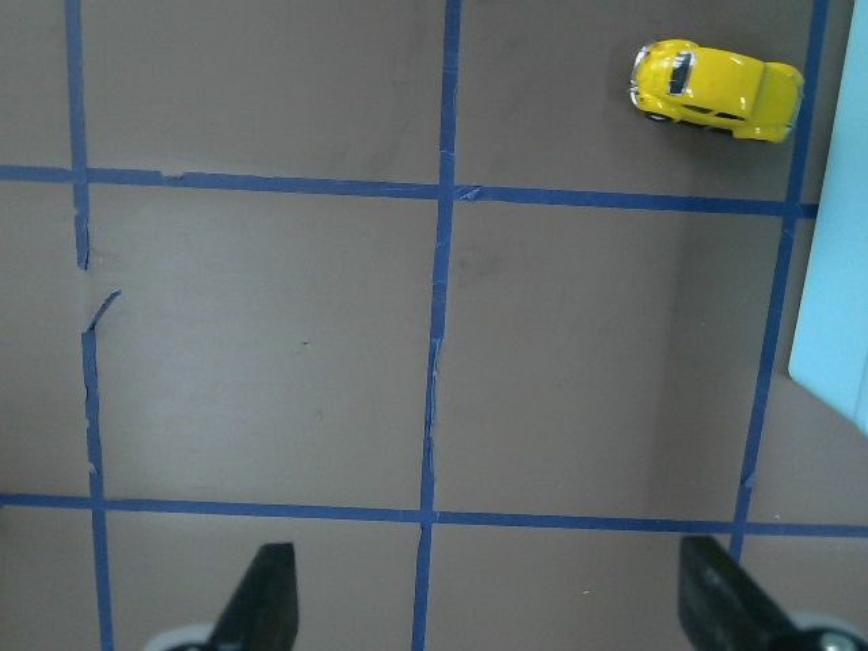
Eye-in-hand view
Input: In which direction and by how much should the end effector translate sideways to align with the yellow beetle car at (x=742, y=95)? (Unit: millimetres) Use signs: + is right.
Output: 171
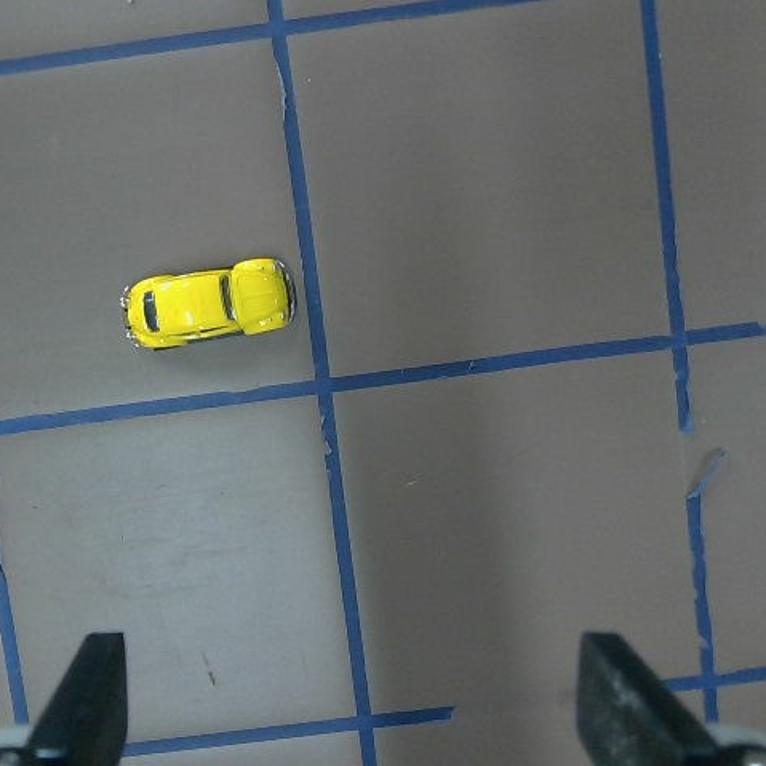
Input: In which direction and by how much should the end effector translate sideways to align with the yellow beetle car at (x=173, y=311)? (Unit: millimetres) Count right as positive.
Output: -87
